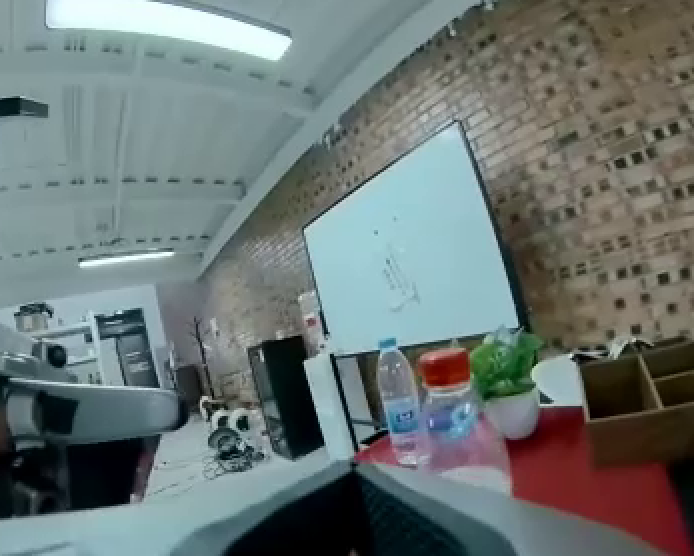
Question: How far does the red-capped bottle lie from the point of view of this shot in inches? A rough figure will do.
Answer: 7 inches

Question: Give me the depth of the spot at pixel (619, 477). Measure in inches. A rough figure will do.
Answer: 10 inches

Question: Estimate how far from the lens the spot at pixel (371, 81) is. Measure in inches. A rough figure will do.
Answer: 76 inches

